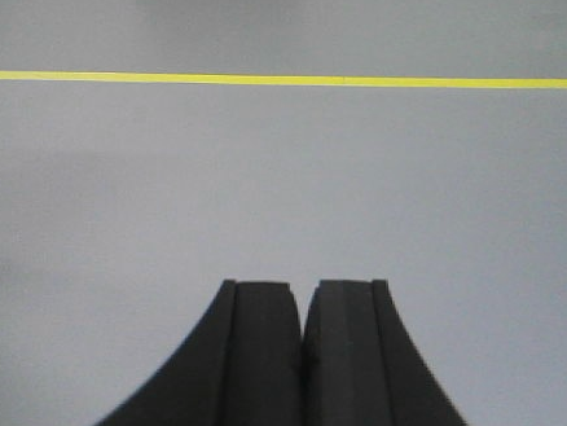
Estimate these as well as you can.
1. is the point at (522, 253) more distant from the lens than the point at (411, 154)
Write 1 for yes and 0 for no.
0
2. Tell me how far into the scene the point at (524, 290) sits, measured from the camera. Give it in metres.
1.24 m.
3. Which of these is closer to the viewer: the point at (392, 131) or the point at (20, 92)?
The point at (392, 131).
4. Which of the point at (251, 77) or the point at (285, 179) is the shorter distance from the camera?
The point at (285, 179).
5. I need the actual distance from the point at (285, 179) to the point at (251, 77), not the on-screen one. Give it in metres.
0.54 m.
